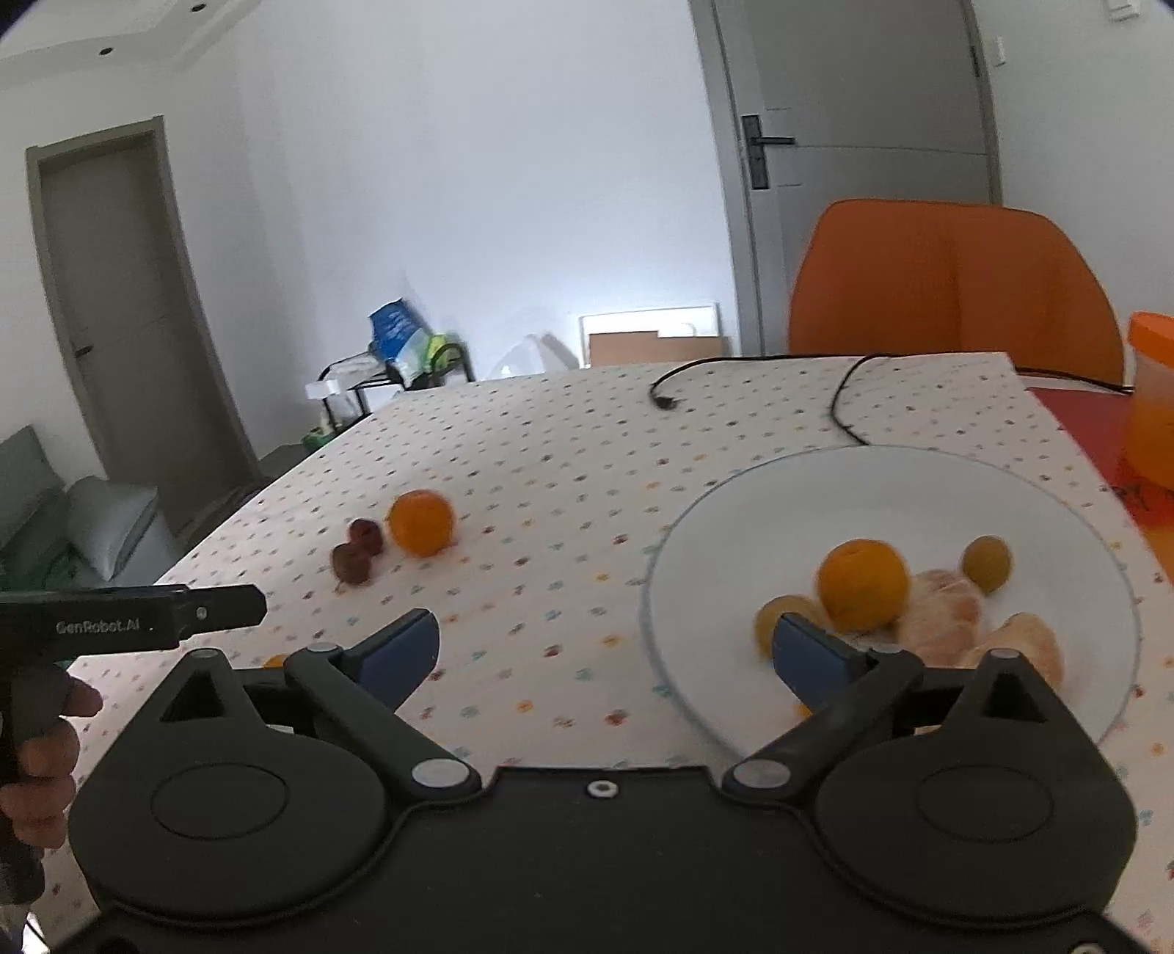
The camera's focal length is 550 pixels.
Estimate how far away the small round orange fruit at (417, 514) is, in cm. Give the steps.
True size ≈ 4.1 cm
Edge pixels: (407, 493), (437, 553)
Size in the image = √((437 - 407)² + (553 - 493)²) = 67 px
Depth = focal length × true size / size in the image = 550 × 4.1 / 67 = 33.7 cm
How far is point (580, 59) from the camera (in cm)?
131.3
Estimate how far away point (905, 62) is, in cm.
103.5
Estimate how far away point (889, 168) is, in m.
1.233
